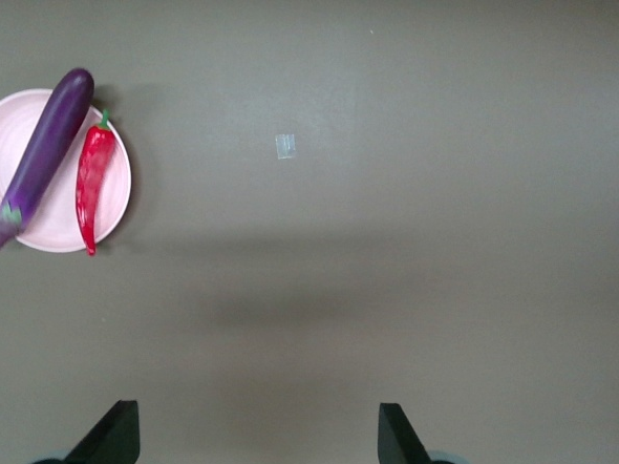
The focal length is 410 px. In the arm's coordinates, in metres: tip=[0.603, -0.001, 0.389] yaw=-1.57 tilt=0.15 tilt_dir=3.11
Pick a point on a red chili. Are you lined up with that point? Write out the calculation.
Red chili: pixel (100, 141)
Going straight down, the gripper lands at: (280, 232)
Error right in the picture ≈ -0.216 m
Error up in the picture ≈ 0.122 m
Picture right, in the arm's axes = (cos(yaw), sin(yaw)) = (cos(-1.57), sin(-1.57)) = (0.001, -1.000)
Picture up, in the arm's axes = (-sin(yaw), cos(yaw)) = (1.000, 0.001)
Move = error right × picture right + error up × picture up = -0.216 × (0.001, -1.000) + 0.122 × (1.000, 0.001) = (0.122, 0.216) m
Target = tip + move = (0.603, -0.001) + (0.122, 0.216) = (0.725, 0.215) m
Length of the move = √(0.122² + 0.216²) = 0.248 m
Lined up (within 0.02 m)? 0.248 ≥ 0.02, so no
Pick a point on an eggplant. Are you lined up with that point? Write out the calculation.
Eggplant: pixel (65, 110)
Going straight down, the gripper lands at: (280, 232)
Error right in the picture ≈ -0.244 m
Error up in the picture ≈ 0.155 m
Picture right, in the arm's axes = (cos(yaw), sin(yaw)) = (cos(-1.57), sin(-1.57)) = (0.001, -1.000)
Picture up, in the arm's axes = (-sin(yaw), cos(yaw)) = (1.000, 0.001)
Move = error right × picture right + error up × picture up = -0.244 × (0.001, -1.000) + 0.155 × (1.000, 0.001) = (0.155, 0.244) m
Target = tip + move = (0.603, -0.001) + (0.155, 0.244) = (0.758, 0.243) m
Length of the move = √(0.155² + 0.244²) = 0.289 m
Lined up (within 0.02 m)? 0.289 ≥ 0.02, so no
